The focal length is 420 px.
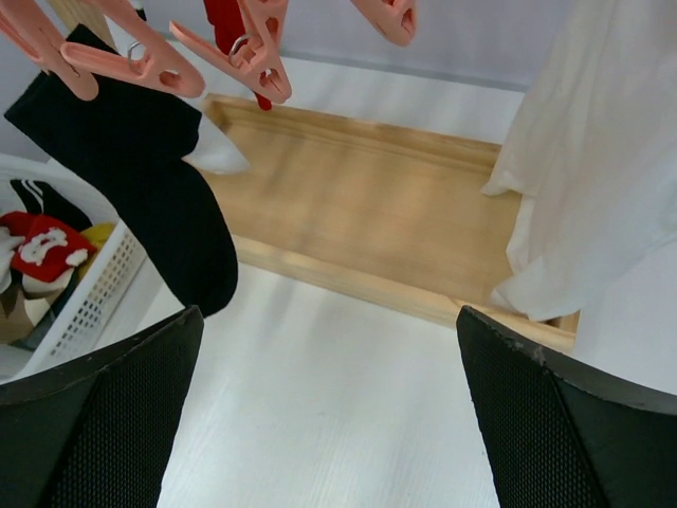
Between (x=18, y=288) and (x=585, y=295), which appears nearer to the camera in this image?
(x=585, y=295)

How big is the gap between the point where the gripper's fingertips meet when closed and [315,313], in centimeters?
36.7

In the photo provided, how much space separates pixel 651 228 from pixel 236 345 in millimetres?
430

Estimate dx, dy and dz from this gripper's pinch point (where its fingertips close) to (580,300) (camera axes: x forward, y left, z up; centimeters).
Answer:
(15.1, -18.0, -1.1)

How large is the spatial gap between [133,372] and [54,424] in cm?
2.8

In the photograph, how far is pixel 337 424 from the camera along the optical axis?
0.449 metres

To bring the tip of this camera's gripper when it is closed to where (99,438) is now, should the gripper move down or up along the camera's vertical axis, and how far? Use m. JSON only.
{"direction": "down", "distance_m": 0.017}

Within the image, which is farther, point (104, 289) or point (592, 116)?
point (104, 289)

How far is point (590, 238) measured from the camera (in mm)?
256

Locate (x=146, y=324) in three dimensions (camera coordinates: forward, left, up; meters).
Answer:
(0.540, 0.251, -0.088)

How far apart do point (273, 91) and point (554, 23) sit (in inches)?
20.50

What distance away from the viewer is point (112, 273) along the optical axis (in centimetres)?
51.0

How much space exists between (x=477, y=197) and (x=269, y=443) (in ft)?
1.298

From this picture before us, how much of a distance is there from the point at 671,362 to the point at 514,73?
1.485ft

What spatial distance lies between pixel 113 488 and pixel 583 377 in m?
0.104

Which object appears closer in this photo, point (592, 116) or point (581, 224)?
point (581, 224)

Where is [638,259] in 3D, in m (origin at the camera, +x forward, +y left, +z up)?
(0.236, -0.173, -0.001)

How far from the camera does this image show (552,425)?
8.6 cm

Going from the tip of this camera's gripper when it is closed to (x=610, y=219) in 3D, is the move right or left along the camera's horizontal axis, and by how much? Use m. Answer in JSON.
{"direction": "right", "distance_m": 0.158}

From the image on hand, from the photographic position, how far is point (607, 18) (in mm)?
288

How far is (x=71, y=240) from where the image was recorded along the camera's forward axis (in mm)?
524

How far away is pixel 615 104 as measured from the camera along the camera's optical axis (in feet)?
0.884

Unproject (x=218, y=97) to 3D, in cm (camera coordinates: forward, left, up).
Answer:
(64.3, 18.7, 24.9)

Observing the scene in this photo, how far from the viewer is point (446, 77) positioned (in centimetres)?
67.2

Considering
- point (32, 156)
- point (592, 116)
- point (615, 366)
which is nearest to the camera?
point (592, 116)

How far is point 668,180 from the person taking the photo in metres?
0.190

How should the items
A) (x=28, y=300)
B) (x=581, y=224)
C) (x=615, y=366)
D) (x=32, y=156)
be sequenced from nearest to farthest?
(x=581, y=224), (x=615, y=366), (x=28, y=300), (x=32, y=156)
